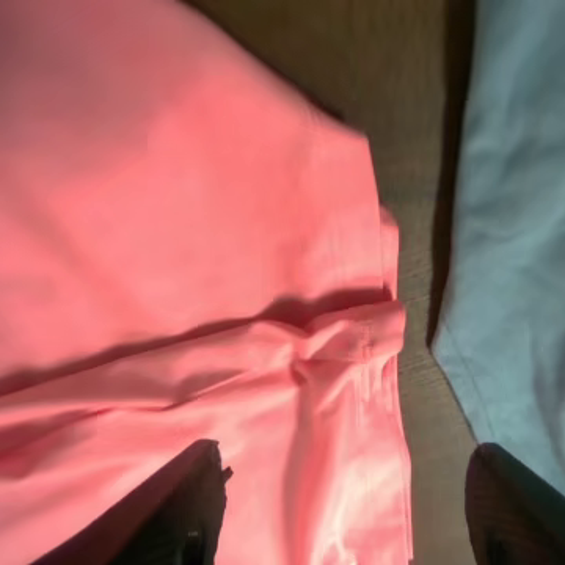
Is the pink fabric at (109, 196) left or right of the gripper, and by how much? Answer: 8.4 centimetres to the left
Is the pink fabric beyond where the jaws end up after a 4 centimetres advance along their pointing direction? (Y/N) Answer: Y
What's the tool-frame vertical offset between the gripper's line and the pink fabric? Answer: 2.4 centimetres up
